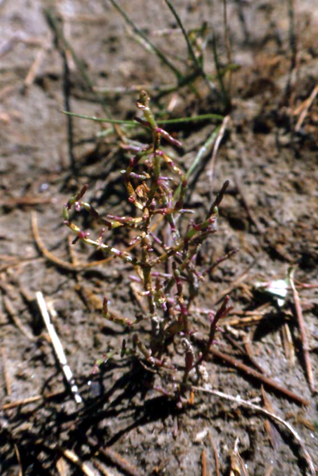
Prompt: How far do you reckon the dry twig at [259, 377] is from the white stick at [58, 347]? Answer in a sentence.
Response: A straight line from the dry twig at [259, 377] to the white stick at [58, 347] would be 8 centimeters long.

